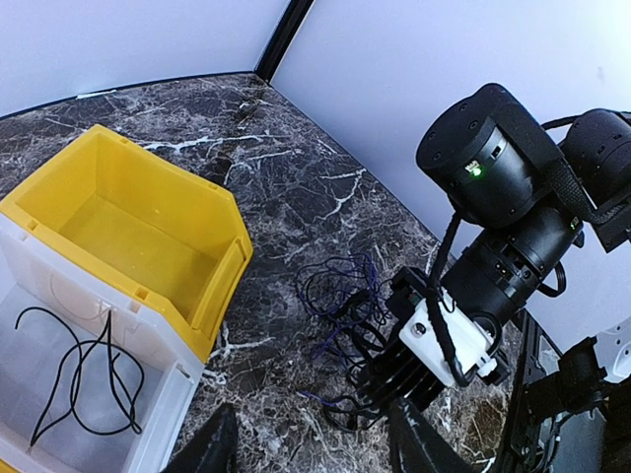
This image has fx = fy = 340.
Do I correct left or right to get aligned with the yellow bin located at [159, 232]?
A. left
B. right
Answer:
A. left
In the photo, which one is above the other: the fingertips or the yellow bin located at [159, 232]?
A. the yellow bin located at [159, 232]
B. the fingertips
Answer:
A. the yellow bin located at [159, 232]
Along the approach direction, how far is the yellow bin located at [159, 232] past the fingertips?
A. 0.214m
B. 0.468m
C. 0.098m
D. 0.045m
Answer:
A. 0.214m
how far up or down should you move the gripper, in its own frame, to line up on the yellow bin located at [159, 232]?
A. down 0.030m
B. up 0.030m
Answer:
A. down 0.030m
